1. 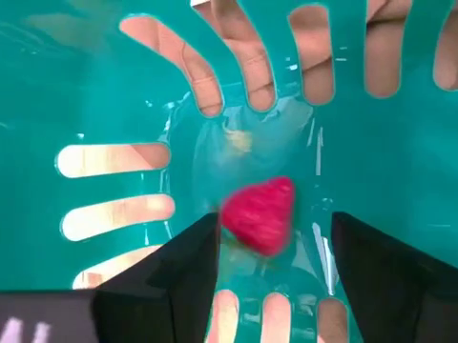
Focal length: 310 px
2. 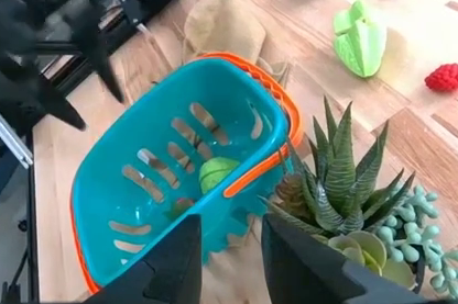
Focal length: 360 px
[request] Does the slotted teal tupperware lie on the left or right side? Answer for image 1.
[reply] right
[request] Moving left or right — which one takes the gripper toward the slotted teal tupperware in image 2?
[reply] left
